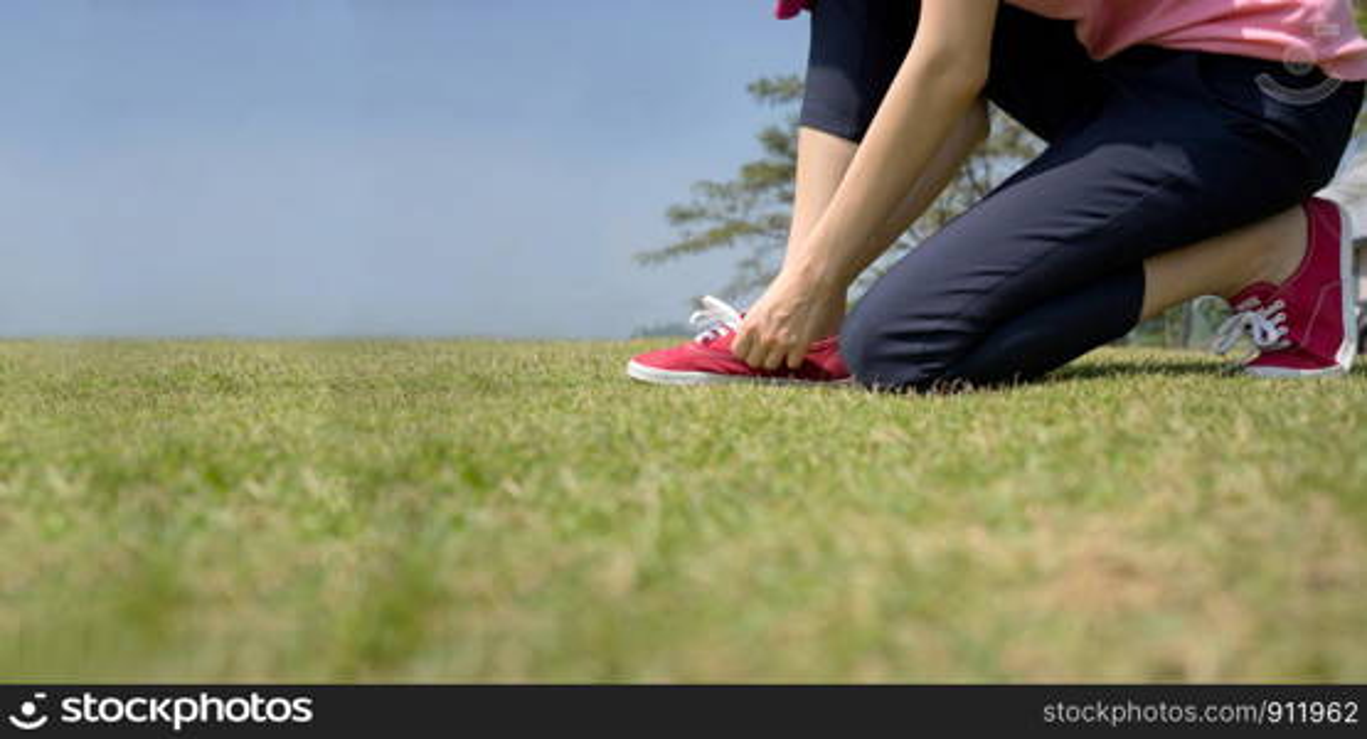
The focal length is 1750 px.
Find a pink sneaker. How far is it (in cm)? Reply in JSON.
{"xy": [725, 363], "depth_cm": 177.9}
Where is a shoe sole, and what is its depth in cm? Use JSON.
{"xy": [717, 378], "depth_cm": 177.8}
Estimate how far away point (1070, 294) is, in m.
1.70
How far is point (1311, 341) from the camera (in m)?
1.81
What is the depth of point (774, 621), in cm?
98.5
